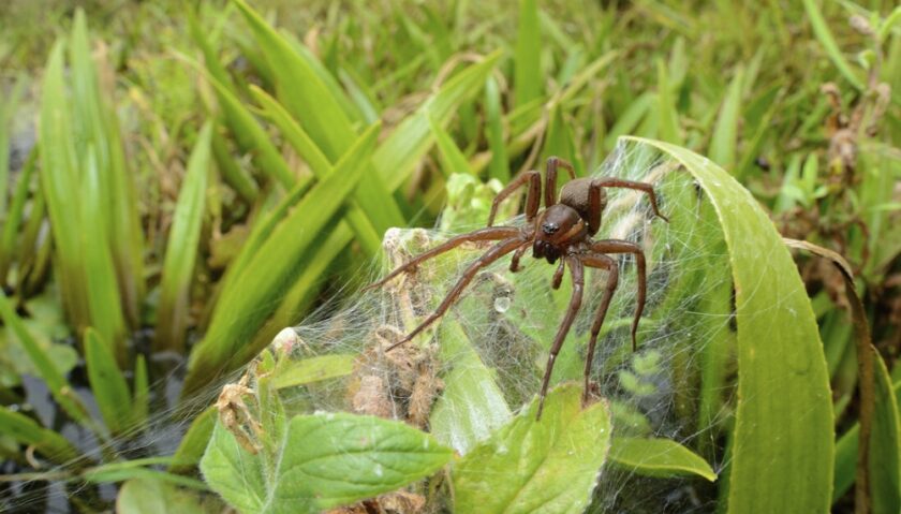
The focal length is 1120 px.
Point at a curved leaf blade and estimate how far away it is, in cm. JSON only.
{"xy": [659, 458], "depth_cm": 20.9}
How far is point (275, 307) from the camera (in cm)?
27.5
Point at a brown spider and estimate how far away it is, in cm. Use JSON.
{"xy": [551, 247], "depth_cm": 23.7}
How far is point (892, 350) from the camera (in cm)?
27.9
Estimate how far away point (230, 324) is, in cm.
27.0
